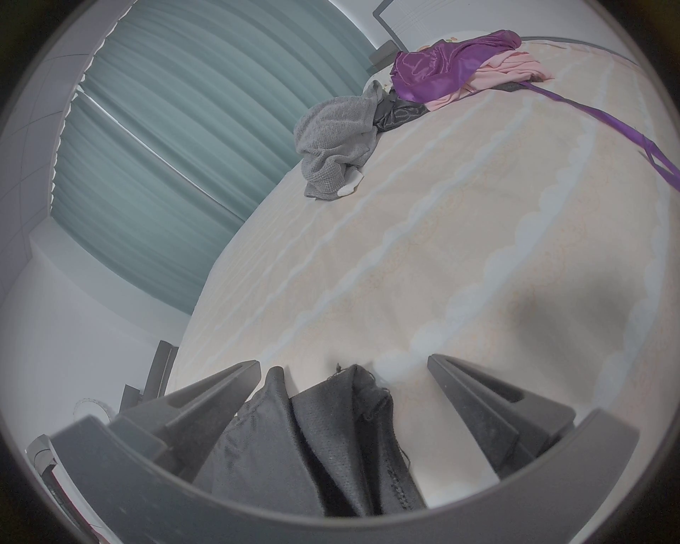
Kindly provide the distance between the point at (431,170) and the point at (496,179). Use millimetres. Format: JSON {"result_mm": 66}
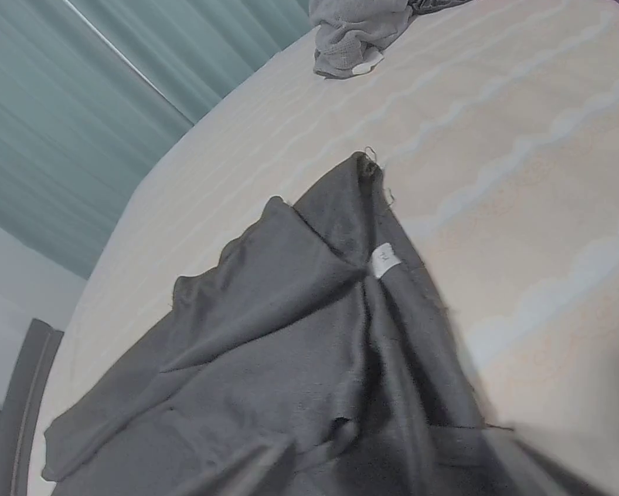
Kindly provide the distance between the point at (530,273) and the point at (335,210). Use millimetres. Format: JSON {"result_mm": 123}
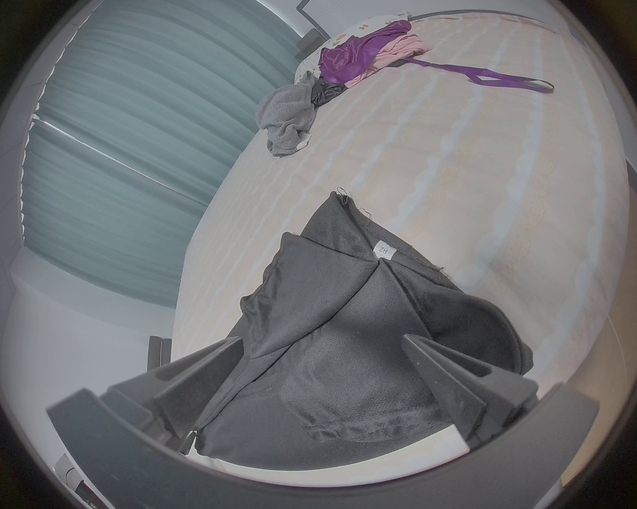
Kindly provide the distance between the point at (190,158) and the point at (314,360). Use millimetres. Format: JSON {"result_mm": 1723}
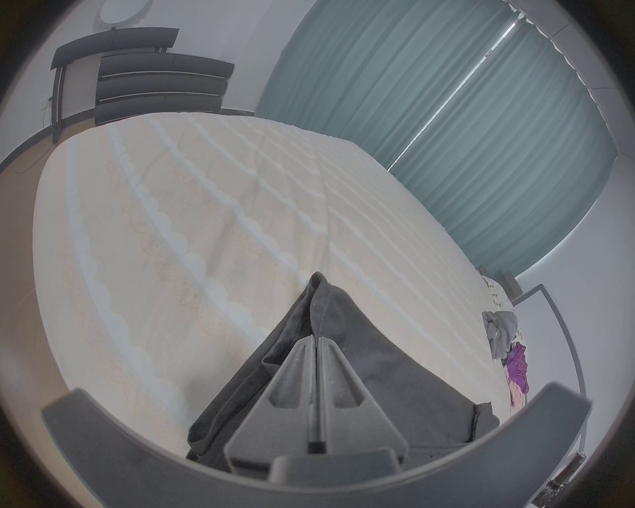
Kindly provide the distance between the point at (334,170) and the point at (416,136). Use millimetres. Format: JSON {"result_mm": 1333}
